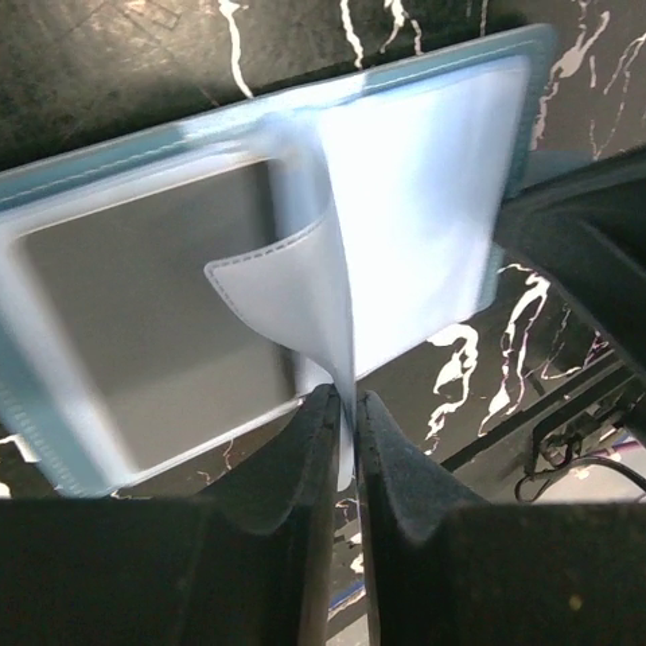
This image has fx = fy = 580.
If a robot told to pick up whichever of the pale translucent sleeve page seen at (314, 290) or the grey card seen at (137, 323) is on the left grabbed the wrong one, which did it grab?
the pale translucent sleeve page
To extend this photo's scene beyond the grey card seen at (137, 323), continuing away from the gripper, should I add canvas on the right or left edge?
left
